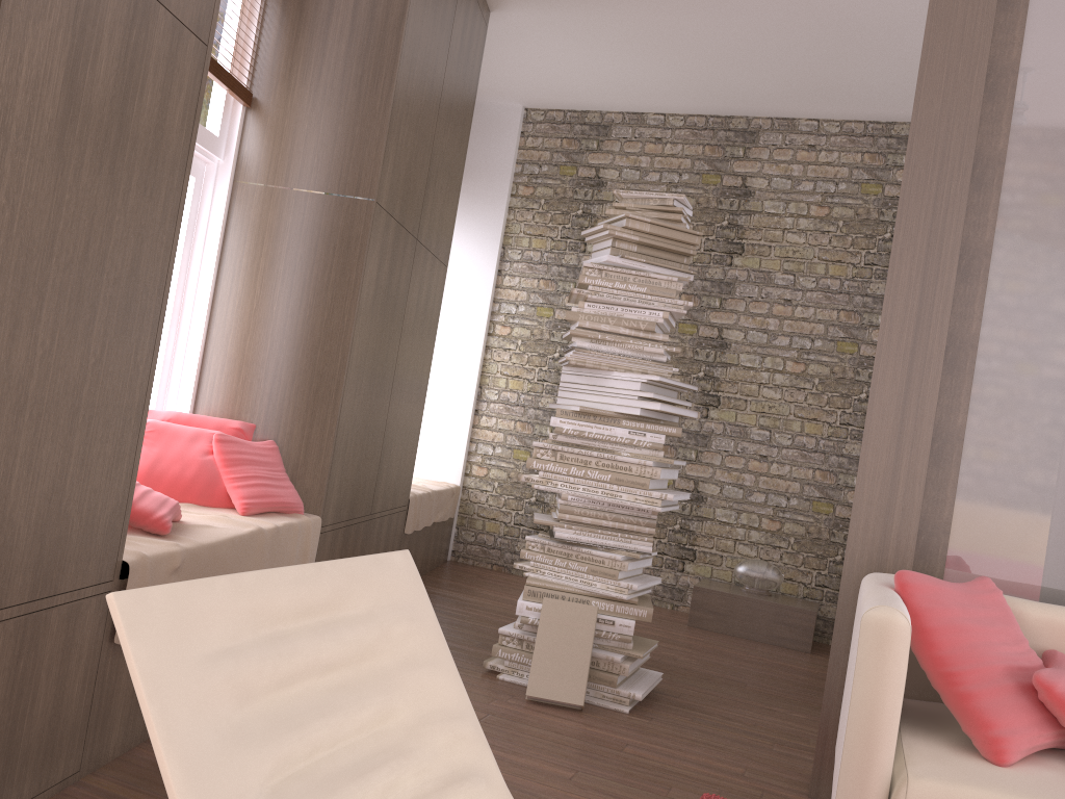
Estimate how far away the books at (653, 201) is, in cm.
395.7
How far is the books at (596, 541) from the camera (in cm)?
387.4
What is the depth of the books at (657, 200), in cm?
396.9
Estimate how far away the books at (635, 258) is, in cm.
398.1
